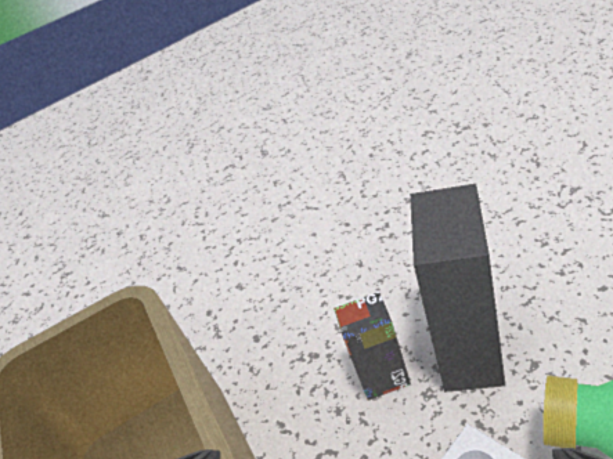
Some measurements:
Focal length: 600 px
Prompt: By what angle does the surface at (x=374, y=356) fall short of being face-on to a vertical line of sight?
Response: 90 deg

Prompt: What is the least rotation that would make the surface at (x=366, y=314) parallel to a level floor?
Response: 0 deg

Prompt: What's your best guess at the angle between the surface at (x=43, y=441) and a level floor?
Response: 90 deg

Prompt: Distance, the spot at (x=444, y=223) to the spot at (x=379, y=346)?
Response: 75 millimetres

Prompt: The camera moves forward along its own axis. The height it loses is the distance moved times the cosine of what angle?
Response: 51 deg

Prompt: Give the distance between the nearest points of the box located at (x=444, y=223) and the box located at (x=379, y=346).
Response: 18 millimetres

